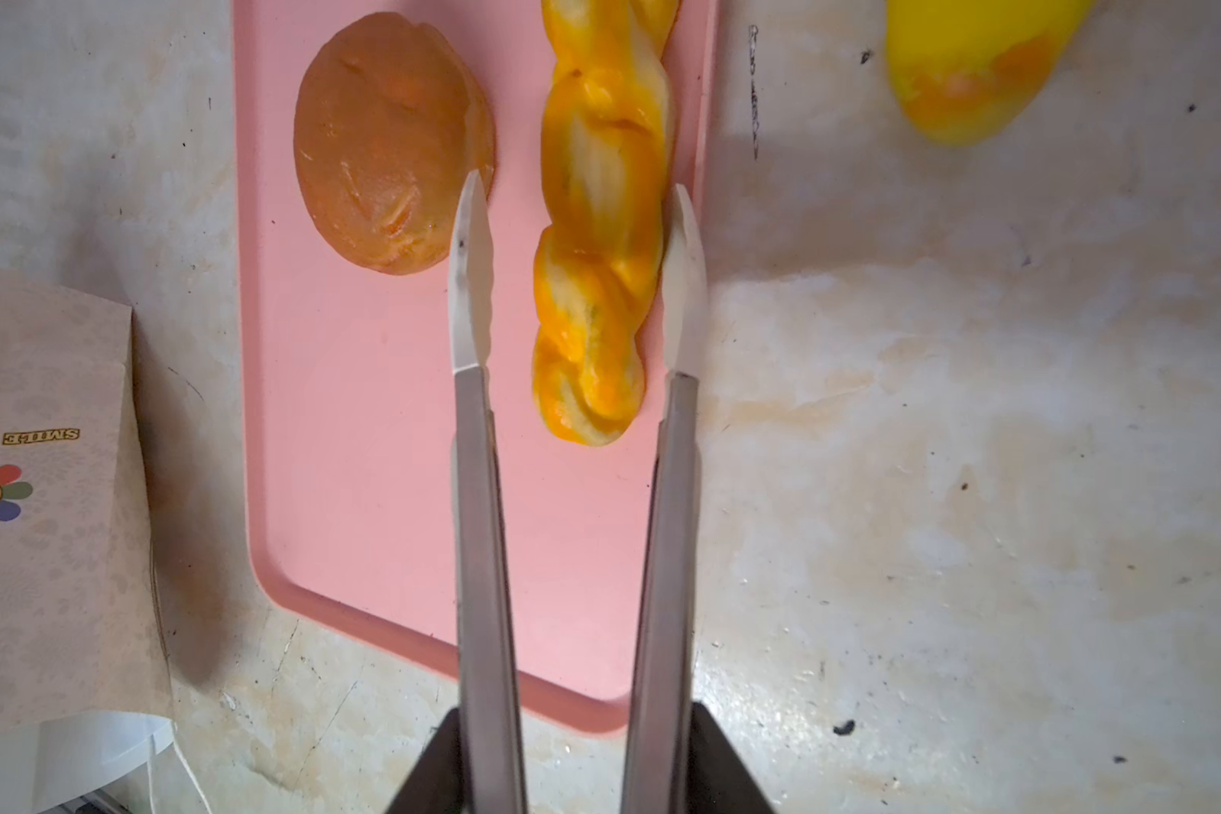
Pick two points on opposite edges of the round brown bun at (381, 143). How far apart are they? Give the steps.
Actual span ≈ 8.4 cm
Edges: (294, 143), (494, 143)
Apparent span = 494 − 294 = 200 px
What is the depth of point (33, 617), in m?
0.29
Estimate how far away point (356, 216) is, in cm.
21.3
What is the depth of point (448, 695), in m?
0.28
